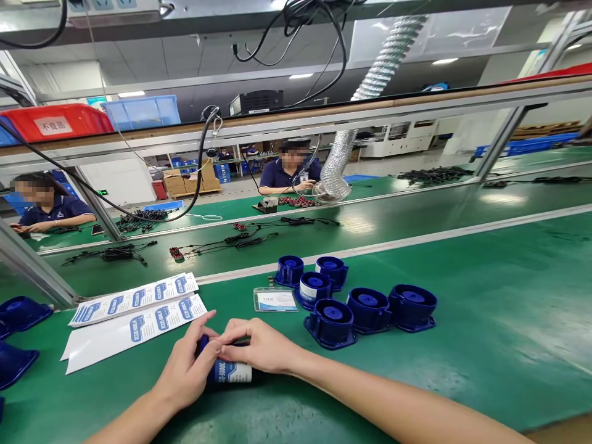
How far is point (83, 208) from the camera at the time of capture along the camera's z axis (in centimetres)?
91.3

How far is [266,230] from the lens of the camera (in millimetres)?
858

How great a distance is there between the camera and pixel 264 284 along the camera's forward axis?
0.531 metres

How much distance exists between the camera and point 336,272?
1.695 feet

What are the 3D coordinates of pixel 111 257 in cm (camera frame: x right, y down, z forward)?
(-71.7, 19.4, 57.5)

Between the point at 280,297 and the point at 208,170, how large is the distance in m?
4.058

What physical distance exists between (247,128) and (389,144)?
7434 mm

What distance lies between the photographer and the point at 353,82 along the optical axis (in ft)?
2.844

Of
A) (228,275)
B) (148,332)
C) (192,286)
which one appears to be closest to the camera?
(148,332)

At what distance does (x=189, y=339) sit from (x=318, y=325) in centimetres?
22.9

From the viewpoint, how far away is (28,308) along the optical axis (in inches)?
10.98

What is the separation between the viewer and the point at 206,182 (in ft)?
12.375

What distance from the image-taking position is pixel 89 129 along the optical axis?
0.764 feet

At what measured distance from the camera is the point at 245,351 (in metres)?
0.280

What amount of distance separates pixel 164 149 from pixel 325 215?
2.858ft

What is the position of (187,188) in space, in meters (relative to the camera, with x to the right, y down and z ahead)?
(-2.271, -0.998, 3.725)

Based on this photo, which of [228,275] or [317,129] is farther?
[228,275]

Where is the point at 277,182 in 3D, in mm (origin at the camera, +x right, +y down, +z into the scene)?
(-141, -403, 1519)

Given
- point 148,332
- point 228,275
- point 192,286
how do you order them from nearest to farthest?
point 148,332 → point 192,286 → point 228,275

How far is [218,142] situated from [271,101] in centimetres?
29.5

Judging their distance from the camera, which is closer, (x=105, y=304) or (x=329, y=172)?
(x=105, y=304)

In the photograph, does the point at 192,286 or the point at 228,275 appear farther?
the point at 228,275

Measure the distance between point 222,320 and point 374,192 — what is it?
1380mm
